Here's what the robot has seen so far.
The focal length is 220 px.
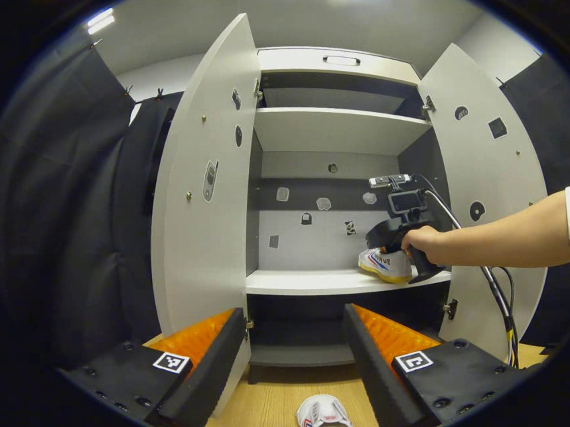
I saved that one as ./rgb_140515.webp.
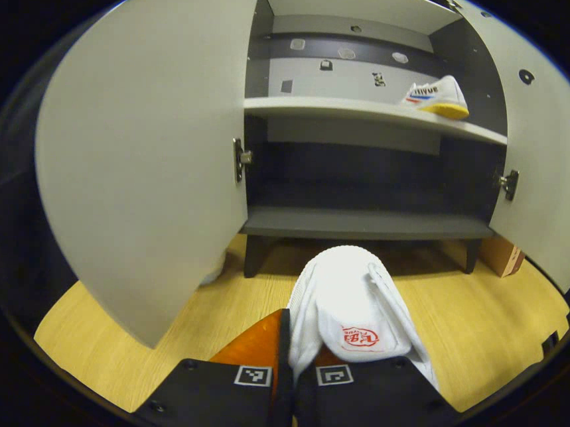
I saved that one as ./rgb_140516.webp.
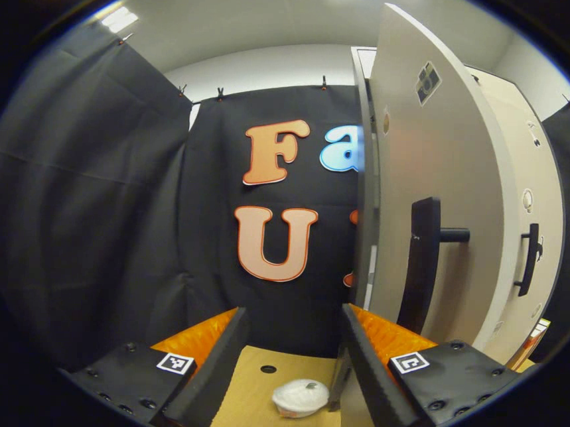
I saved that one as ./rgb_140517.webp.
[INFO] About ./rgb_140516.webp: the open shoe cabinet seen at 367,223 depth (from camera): 0.319 meters
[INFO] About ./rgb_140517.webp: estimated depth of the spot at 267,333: 0.923 meters
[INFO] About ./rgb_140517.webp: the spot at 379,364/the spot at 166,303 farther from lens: The spot at 166,303
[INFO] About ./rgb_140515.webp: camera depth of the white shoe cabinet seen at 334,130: 0.573 meters
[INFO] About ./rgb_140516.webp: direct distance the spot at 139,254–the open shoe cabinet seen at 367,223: 0.306 meters
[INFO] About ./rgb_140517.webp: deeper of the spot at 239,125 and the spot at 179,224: The spot at 239,125
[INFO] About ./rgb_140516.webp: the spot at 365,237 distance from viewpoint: 0.296 meters
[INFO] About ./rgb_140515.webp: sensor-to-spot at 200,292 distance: 0.201 meters
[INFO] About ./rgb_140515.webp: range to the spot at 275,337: 0.569 meters
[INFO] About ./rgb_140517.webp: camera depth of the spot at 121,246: 0.592 meters
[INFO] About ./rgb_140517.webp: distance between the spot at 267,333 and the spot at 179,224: 0.748 meters
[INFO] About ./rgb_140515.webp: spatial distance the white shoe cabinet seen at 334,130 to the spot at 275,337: 0.749 meters
